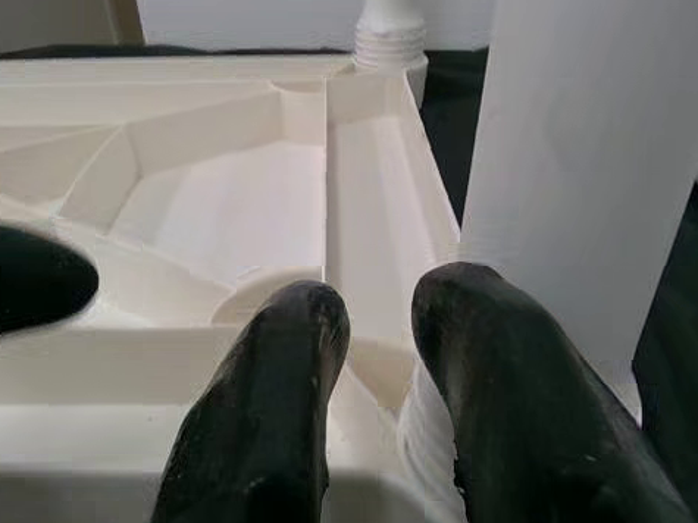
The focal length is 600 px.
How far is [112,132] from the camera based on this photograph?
0.32 metres

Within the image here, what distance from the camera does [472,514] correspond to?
7.2 cm

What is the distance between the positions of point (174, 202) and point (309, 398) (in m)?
0.26

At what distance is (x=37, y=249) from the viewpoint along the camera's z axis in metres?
0.11

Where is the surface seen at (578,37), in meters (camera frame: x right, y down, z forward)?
(0.030, -0.029, 0.077)

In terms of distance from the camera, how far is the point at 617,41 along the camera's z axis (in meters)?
0.08

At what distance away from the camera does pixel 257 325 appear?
0.261 ft

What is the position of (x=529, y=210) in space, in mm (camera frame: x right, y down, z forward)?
(28, -8, 92)

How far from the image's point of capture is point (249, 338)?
77 millimetres

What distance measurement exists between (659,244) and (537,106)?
30 millimetres

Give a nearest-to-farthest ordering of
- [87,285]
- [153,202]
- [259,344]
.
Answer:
[259,344], [87,285], [153,202]

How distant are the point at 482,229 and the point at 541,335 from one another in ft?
0.10

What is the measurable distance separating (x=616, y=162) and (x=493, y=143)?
1.8cm

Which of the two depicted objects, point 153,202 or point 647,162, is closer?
point 647,162

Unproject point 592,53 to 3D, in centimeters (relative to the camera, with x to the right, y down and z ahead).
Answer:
(3.2, -2.7, 7.7)

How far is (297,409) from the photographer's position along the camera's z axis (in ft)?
0.21

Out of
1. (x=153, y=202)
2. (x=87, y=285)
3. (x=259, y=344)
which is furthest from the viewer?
(x=153, y=202)

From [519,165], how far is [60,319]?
0.09 meters

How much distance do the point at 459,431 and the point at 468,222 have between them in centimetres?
3.9

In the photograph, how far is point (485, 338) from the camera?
76mm

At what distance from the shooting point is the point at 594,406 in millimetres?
64

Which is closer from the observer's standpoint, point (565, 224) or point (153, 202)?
point (565, 224)
